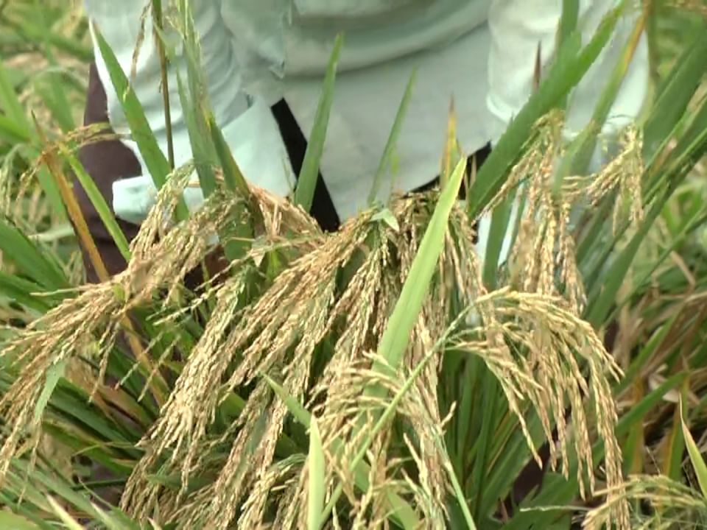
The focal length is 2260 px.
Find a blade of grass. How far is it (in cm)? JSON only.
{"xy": [420, 274], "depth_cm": 147.0}
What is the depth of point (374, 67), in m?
1.954
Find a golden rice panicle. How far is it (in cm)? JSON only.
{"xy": [110, 305], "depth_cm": 156.7}
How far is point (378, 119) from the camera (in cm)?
199.3
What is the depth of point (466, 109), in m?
1.985
